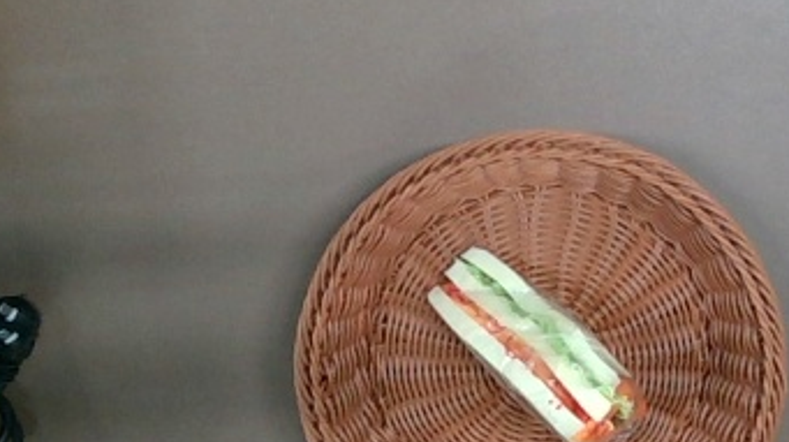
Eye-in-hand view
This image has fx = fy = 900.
Toward the sandwich, the basket seen at (399, 422) must move in the image in this vertical direction: up.
Which way the basket seen at (399, 422) moves to reach the sandwich, left or right in the image: right.
